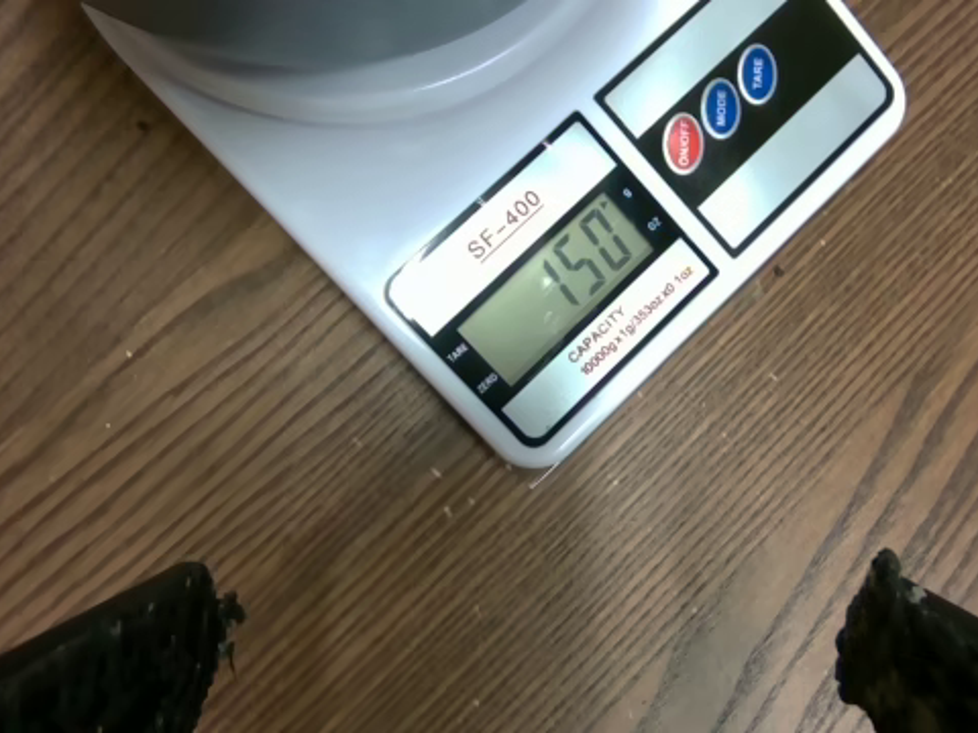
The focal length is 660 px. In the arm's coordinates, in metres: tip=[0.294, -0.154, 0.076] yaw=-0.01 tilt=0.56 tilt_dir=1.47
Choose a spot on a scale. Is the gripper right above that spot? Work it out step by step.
Scale: pixel (540, 182)
Going straight down, the gripper lands at: (524, 523)
Gap right in the image ≈ 0.002 m
Gap up in the image ≈ 0.087 m
Image right, in the arm's axes = (cos(yaw), sin(yaw)) = (cos(-0.01), sin(-0.01)) = (1.000, -0.010)
Image up, in the arm's axes = (-sin(yaw), cos(yaw)) = (0.010, 1.000)
Move = gap right × image right + gap up × image up = 0.002 × (1.000, -0.010) + 0.087 × (0.010, 1.000) = (0.003, 0.087) m
New position = tip + move = (0.294, -0.154) + (0.003, 0.087) = (0.297, -0.067) m
Length of the move = √(0.003² + 0.087²) = 0.087 m
Lined up (within 0.02 m)? 0.087 ≥ 0.02, so no
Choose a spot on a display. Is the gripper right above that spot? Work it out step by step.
Display: pixel (591, 255)
Going straight down, the gripper lands at: (524, 523)
Gap right in the image ≈ 0.015 m
Gap up in the image ≈ 0.069 m
Image right, in the arm's axes = (cos(yaw), sin(yaw)) = (cos(-0.01), sin(-0.01)) = (1.000, -0.010)
Image up, in the arm's axes = (-sin(yaw), cos(yaw)) = (0.010, 1.000)
Move = gap right × image right + gap up × image up = 0.015 × (1.000, -0.010) + 0.069 × (0.010, 1.000) = (0.016, 0.069) m
New position = tip + move = (0.294, -0.154) + (0.016, 0.069) = (0.310, -0.085) m
Length of the move = √(0.016² + 0.069²) = 0.071 m
Lined up (within 0.02 m)? 0.071 ≥ 0.02, so no
